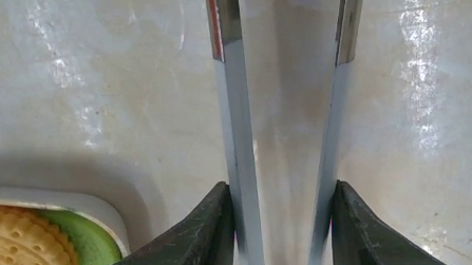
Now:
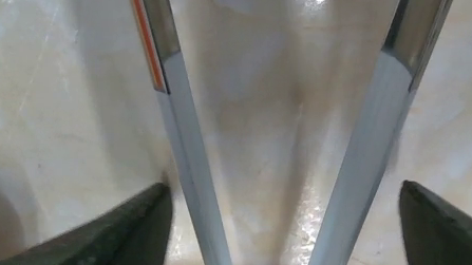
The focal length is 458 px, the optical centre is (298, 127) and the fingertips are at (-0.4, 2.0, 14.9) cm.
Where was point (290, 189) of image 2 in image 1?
[373, 173]
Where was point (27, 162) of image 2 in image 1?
[150, 155]
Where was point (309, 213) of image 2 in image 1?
[394, 198]
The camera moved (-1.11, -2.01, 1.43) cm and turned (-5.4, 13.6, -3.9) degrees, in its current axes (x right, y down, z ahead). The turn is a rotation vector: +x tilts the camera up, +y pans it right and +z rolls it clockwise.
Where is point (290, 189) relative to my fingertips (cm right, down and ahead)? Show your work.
Match in image 1: (373, 173)
Lens distortion: small
Without the rotation = (373, 173) rotated by (5.4, -13.6, 3.9) degrees = (262, 131)
Shift in y = 131 - 189 = -58 px
Pixels from centre = 131 - 127 = 4 px
Depth = (focal length · move down - pixels from centre · move ahead) / shift = (458 · (-2.01) - 4 · 1.43) / (-58) = (-920.58 - 5.72) / (-58) = -926.3 / (-58) = 16.0 cm
Right of the camera = (x - centre x) · depth / focal length = (290 - 298) · 16.0 / 458 = -0.3 cm
Down from the camera = (y - centre y) · depth / focal length = (189 - 127) · 16.0 / 458 = 2.2 cm
From the fingertips = (right, down, depth) - fingertips = (-0.3, 2.2, 16.0) - (-0.4, 2.0, 14.9) = (0.1, 0.2, 1.1) cm
Would closing now pinch that exact spot? maybe
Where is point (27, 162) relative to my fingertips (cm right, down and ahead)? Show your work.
Match in image 1: (150, 155)
Lens distortion: small
Without the rotation = (150, 155) rotated by (5.4, -13.6, 3.9) degrees = (17, 97)
Shift in y = 97 - 162 = -65 px
Pixels from centre = 97 - 127 = -30 px
Depth = (focal length · move down - pixels from centre · move ahead) / shift = (458 · (-2.01) - (-30) · 1.43) / (-65) = (-920.58 - (-42.9)) / (-65) = -877.68 / (-65) = 13.5 cm
Right of the camera = (x - centre x) · depth / focal length = (27 - 298) · 13.5 / 458 = -8.0 cm
Down from the camera = (y - centre y) · depth / focal length = (162 - 127) · 13.5 / 458 = 1.0 cm
From the fingertips = (right, down, depth) - fingertips = (-8.0, 1.0, 13.5) - (-0.4, 2.0, 14.9) = (-7.6, -1.0, -1.4) cm
Would closing now pinch that exact spot? no
